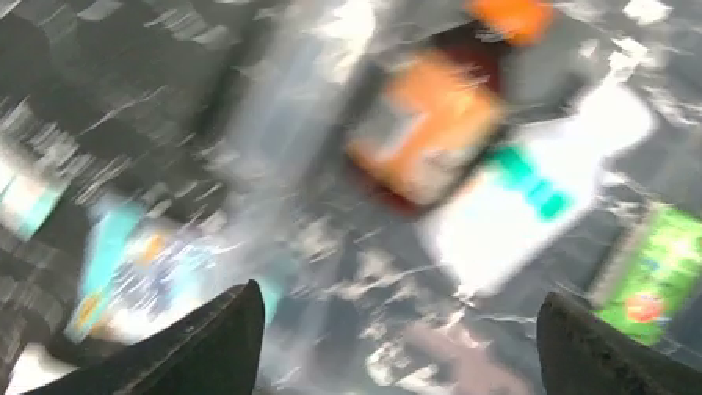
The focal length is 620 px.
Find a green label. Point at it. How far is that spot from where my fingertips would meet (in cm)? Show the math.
Where the fingertips would meet: pixel (396, 292), depth: about 14.9 cm
Green label: pixel (674, 253), depth: about 27.4 cm
Ahead = object depth - fingertip depth = 27.4 - 14.9 = 12.5 cm
Right of the fingertips: about 12.3 cm
Down from the fingertips: about -0.2 cm
Straight-line distance = sqrt(ahead^2 + right^2 + down^2) = sqrt(12.5^2 + 12.3^2 + (-0.2)^2) = 17.5 cm
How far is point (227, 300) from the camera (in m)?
0.123
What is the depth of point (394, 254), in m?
0.302
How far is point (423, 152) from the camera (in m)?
0.240
